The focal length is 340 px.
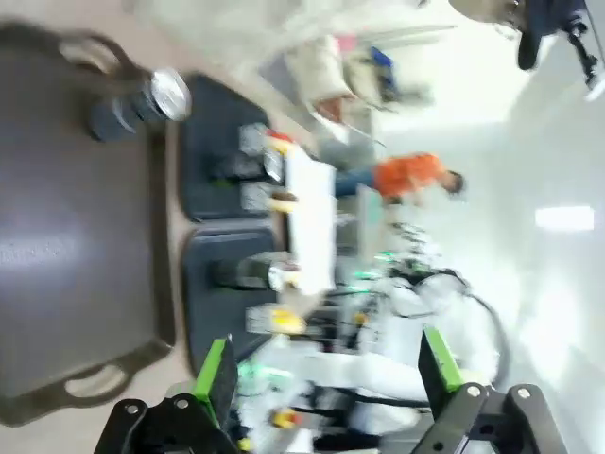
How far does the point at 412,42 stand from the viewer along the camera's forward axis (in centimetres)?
288.5

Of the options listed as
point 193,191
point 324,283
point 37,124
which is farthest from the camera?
point 324,283

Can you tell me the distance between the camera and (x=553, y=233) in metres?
2.81

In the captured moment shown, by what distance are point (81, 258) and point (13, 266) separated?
88mm

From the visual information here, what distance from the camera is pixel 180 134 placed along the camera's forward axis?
48.7cm

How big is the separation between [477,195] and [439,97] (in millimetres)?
1239

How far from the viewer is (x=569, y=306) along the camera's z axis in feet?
8.41

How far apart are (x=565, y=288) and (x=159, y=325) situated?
349.2cm

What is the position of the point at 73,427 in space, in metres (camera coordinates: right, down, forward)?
(-0.259, 0.201, 0.271)

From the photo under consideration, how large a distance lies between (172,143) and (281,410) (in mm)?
1041

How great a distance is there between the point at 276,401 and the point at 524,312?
3243 mm

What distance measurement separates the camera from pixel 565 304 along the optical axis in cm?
262.4

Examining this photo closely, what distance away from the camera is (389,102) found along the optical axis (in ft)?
11.73

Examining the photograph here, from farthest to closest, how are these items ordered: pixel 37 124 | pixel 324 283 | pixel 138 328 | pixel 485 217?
1. pixel 485 217
2. pixel 324 283
3. pixel 138 328
4. pixel 37 124

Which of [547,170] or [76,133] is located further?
[547,170]

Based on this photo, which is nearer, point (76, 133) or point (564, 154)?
point (76, 133)

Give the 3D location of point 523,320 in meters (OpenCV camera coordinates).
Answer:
(2.371, 0.840, 3.210)

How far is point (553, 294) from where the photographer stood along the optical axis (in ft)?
9.16

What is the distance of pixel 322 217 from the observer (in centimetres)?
103.6

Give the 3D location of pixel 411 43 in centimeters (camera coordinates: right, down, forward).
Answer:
(102.3, -200.9, 289.9)

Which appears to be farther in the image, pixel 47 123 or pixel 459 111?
pixel 459 111

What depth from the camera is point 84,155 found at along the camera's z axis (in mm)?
318

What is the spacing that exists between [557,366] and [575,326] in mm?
481
